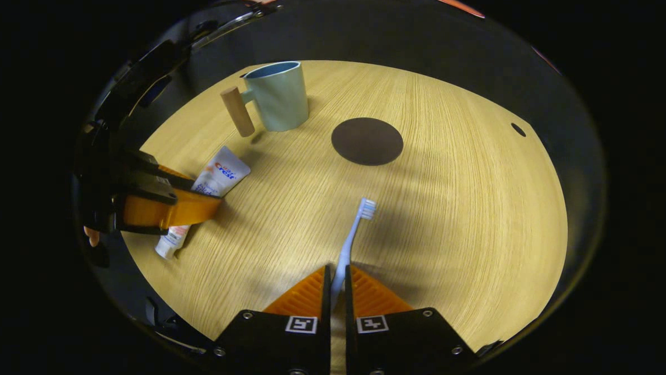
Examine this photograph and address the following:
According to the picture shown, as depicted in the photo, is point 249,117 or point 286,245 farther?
point 249,117

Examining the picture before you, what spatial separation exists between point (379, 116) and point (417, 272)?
0.23 m

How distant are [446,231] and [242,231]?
19.5 centimetres

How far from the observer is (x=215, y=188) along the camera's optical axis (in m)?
0.16

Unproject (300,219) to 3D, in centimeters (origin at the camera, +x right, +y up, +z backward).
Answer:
(-3.0, -3.2, -15.6)

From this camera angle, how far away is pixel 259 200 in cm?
16.8

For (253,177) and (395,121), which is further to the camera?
(395,121)

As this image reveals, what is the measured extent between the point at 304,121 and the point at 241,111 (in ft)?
0.30

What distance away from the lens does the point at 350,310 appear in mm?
78

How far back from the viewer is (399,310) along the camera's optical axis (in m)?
0.07

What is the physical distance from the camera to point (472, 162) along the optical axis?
0.605 feet

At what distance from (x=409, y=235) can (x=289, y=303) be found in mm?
115

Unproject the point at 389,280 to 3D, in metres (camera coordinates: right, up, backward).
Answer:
(0.046, -0.086, -0.124)

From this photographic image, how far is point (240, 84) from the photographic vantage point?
1.148ft

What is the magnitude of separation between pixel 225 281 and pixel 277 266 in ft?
0.20

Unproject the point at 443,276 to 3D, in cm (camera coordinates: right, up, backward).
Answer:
(9.9, -8.9, -11.9)

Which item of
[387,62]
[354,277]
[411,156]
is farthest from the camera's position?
[387,62]

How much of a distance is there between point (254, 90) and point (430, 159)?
22.0 cm

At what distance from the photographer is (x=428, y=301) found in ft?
0.35

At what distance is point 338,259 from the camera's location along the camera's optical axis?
0.14 metres

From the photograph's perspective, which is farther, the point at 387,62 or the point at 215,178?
the point at 387,62

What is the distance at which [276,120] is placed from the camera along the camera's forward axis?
200 mm

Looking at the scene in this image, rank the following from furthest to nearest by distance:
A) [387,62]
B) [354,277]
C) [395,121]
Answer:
[387,62] > [395,121] > [354,277]
